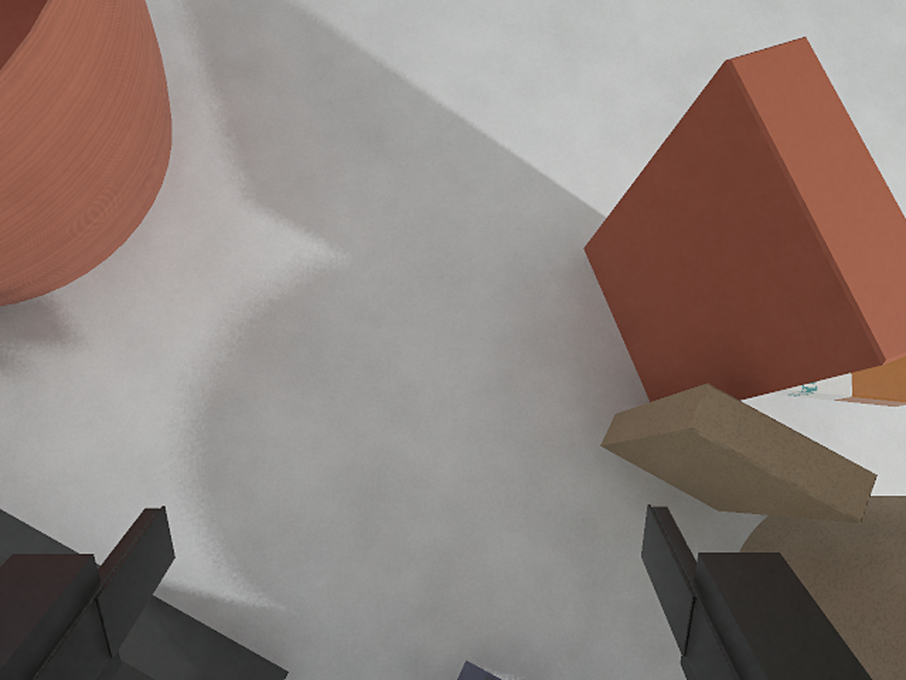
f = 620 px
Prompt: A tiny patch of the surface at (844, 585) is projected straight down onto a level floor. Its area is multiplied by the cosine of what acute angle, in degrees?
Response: 89°

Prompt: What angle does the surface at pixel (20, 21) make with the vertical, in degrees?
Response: 90°

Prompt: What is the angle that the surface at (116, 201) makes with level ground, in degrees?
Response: 79°

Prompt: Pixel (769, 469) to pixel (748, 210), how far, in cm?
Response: 7.0 centimeters

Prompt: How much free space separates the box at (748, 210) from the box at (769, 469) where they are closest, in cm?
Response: 0.6 centimeters

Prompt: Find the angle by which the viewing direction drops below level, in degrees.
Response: 76°

